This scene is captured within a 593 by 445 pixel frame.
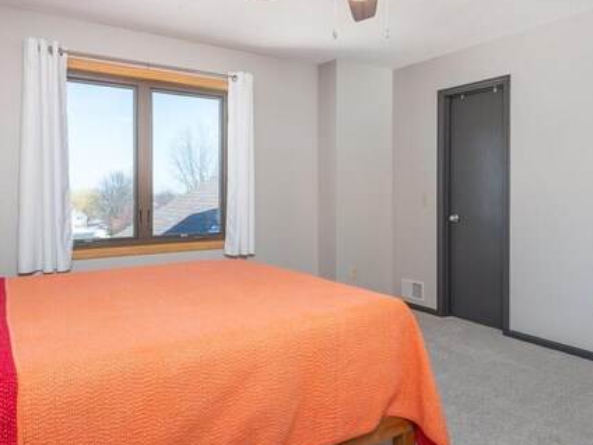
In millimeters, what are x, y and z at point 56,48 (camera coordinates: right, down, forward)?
(-1687, -1228, 3509)

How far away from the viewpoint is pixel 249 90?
432 centimetres

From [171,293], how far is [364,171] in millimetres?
3027

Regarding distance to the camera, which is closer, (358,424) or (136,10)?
(358,424)

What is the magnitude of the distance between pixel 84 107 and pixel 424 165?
9.89 feet

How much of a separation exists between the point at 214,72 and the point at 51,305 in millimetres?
2795

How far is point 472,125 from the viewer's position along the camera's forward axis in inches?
170

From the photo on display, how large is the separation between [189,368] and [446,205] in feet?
11.8

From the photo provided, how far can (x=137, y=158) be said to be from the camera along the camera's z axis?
158 inches

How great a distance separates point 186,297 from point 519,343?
2792 millimetres

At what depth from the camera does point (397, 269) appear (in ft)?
16.6

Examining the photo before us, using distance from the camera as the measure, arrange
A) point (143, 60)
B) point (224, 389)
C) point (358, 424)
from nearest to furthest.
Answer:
1. point (224, 389)
2. point (358, 424)
3. point (143, 60)

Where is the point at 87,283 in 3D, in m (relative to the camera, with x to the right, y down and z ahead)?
(-1.08, 0.31, 2.59)

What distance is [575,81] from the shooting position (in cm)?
347

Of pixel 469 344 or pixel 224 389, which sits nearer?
pixel 224 389

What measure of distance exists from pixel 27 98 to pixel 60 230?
36.7 inches

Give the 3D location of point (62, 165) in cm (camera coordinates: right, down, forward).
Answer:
(-168, -41, 358)

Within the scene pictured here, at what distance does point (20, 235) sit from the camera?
3.45 metres

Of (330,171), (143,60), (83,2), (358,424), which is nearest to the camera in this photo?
(358,424)

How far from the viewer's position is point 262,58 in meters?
4.57

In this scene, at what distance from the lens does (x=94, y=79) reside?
12.5 ft

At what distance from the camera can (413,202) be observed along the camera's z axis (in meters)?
4.86

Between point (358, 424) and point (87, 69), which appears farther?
point (87, 69)
